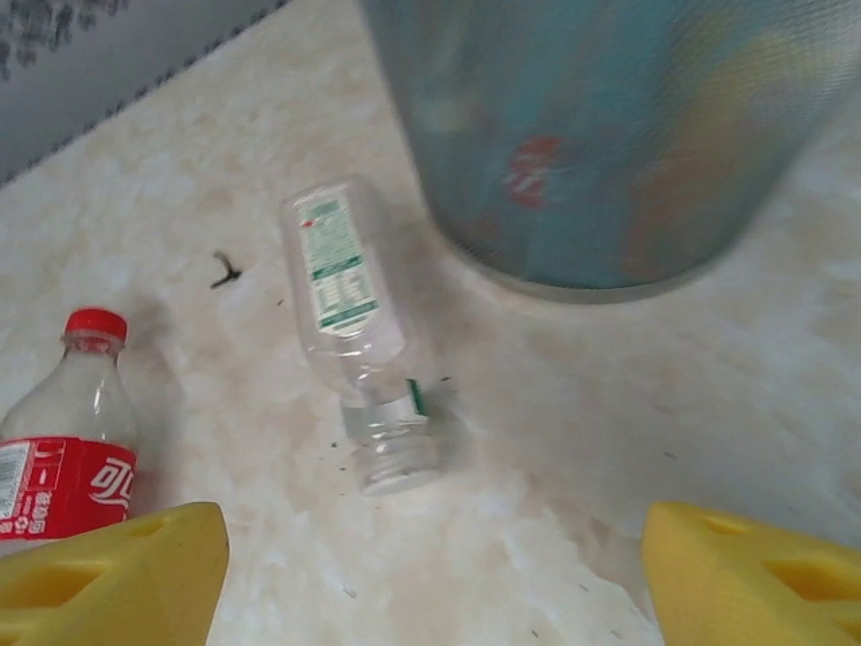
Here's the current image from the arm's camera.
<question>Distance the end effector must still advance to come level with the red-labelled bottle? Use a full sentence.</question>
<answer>In the gripper's forward direction, the gap from the tips to the red-labelled bottle measures 132 mm.</answer>
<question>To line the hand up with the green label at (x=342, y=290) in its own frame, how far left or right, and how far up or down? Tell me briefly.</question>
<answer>Go 43 mm to the left and 23 mm down.</answer>
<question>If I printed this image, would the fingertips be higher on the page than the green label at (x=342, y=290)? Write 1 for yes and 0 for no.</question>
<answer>0.</answer>
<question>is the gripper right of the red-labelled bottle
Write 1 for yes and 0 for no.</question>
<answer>1</answer>
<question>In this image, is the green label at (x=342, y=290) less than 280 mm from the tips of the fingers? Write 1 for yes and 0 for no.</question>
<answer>1</answer>
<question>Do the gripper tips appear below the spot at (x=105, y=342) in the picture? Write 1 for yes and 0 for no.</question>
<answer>1.</answer>
